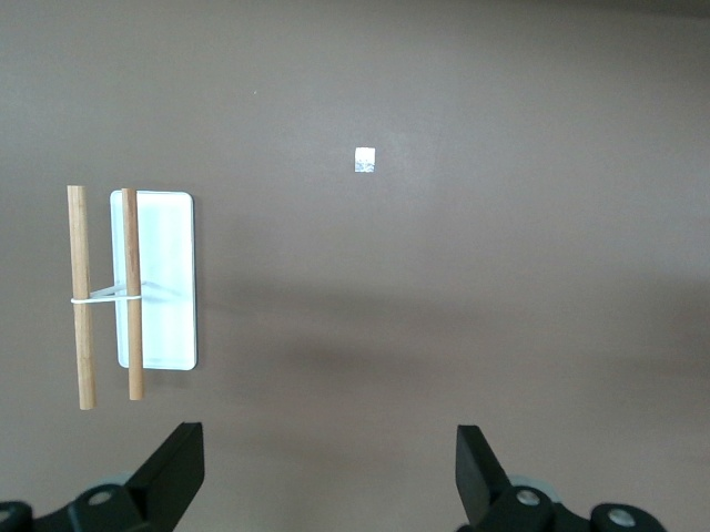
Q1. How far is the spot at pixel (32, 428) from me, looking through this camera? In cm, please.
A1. Somewhere near 61.1 cm.

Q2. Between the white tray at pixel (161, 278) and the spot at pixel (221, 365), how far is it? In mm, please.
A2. About 142 mm apart.

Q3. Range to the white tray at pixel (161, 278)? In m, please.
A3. Roughly 0.572 m.

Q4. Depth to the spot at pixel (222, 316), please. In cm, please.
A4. 58.2 cm, roughly.

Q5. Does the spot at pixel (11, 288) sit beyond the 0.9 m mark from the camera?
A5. No

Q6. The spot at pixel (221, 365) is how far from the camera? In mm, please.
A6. It's about 592 mm away.

